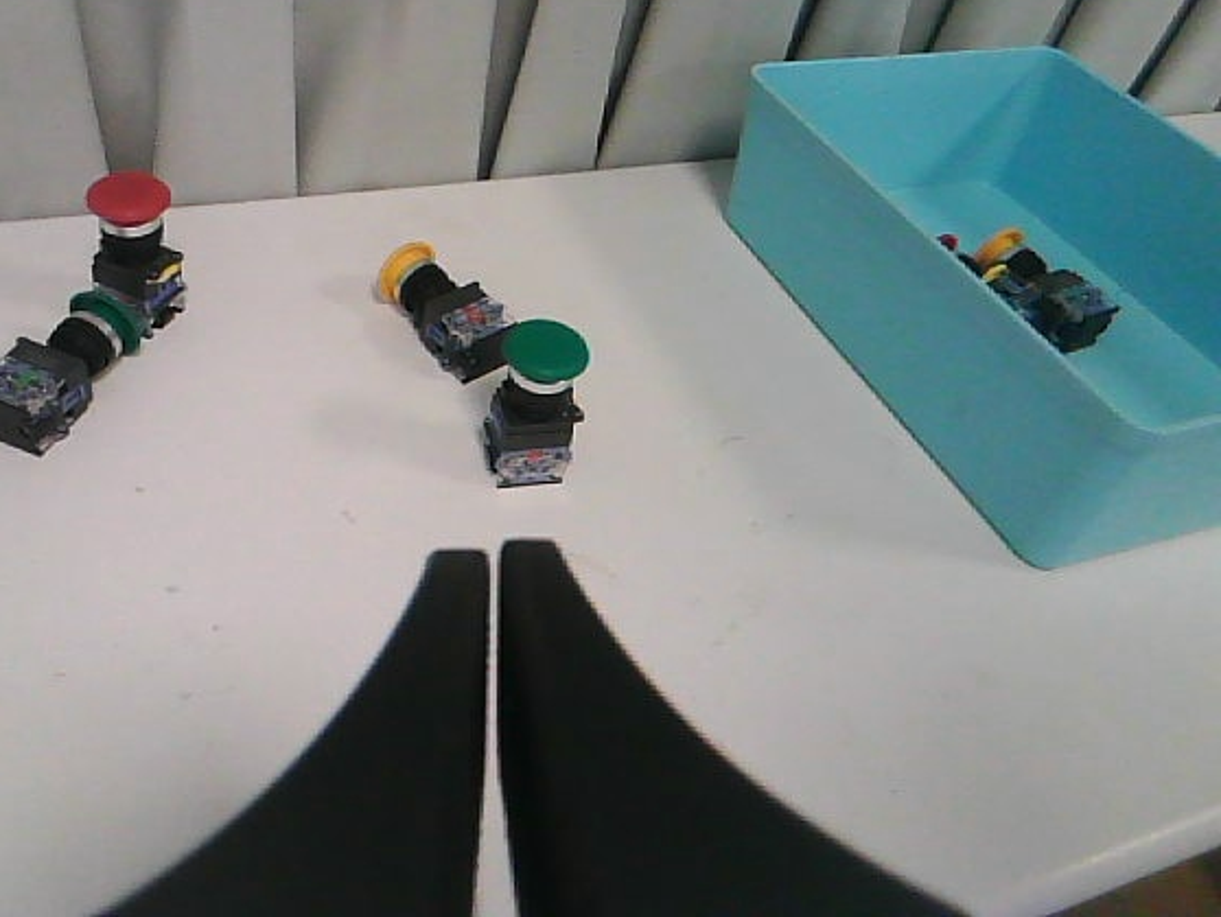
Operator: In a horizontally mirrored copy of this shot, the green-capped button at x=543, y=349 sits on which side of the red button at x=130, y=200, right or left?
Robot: Left.
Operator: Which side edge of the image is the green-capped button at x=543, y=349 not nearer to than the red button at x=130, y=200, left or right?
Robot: Left.
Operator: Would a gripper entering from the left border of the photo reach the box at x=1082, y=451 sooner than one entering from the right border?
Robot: No.
